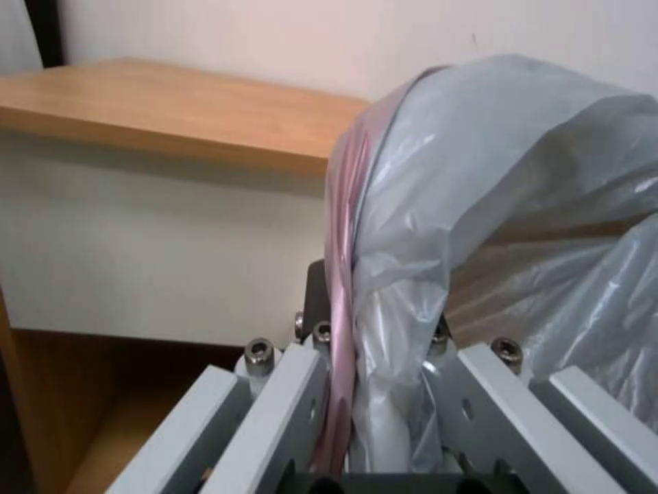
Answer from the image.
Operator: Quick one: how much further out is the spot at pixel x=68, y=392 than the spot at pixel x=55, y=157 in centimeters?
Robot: 15.1
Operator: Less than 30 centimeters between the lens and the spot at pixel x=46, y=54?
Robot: no
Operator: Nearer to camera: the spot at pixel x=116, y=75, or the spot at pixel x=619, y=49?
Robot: spot at pixel x=116, y=75
